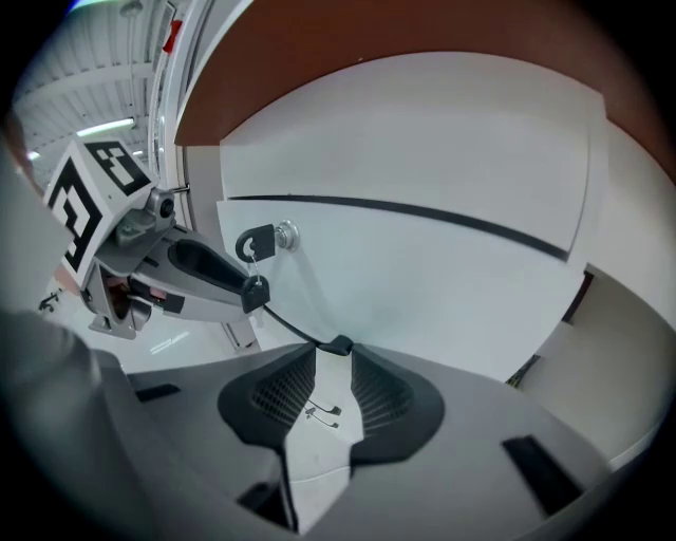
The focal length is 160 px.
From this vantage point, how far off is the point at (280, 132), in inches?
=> 3.8 in.
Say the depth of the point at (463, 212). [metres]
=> 0.061 m.
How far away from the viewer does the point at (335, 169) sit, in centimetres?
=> 8.9 cm.
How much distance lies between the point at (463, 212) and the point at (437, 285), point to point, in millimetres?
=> 41 mm.
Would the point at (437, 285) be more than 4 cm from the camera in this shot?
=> Yes.
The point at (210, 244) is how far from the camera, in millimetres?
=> 145 mm.
